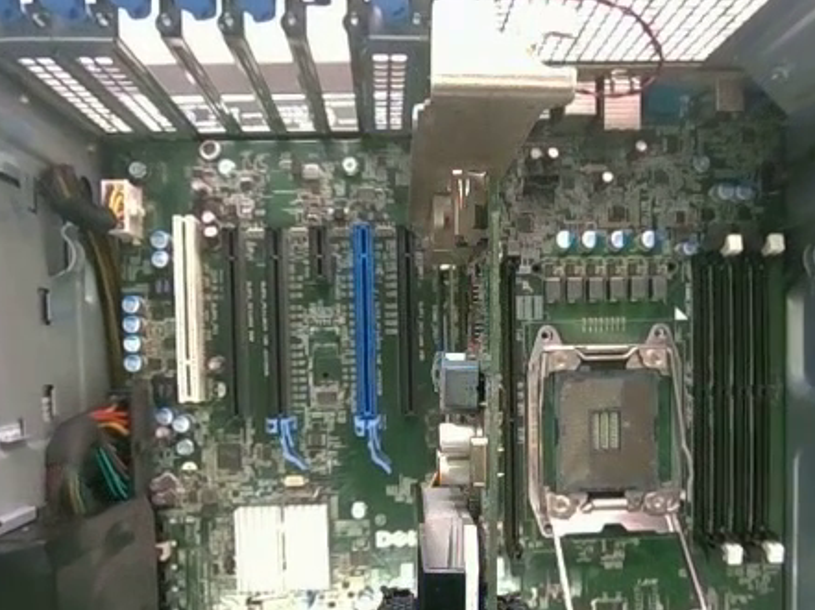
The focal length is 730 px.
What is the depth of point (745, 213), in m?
0.355
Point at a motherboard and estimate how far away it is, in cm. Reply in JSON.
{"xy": [302, 337], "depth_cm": 34.9}
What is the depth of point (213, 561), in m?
0.351
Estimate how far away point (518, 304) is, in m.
0.352
